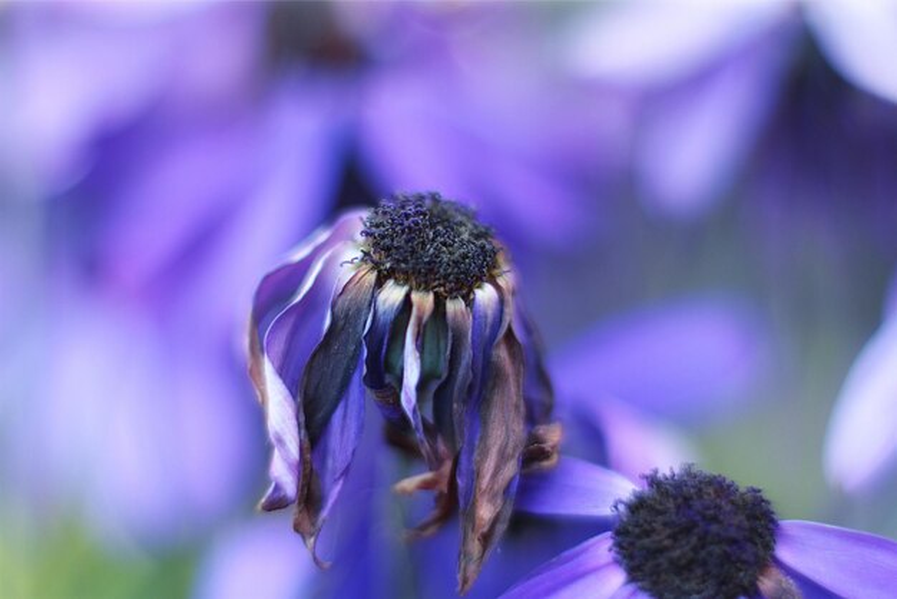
* **real length of the curled petal seen at x=489, y=437:** 0.026 metres
* **the dark spiky disc florets seen at x=429, y=244 maximum length:** 0.012 metres
* **the wilted flower head seen at x=410, y=363 width across:** 0.025 metres
* **width across the curled petal seen at x=489, y=437:** 0.005 metres
* **the dark spiky disc florets seen at x=429, y=244 camera distance:** 0.135 metres
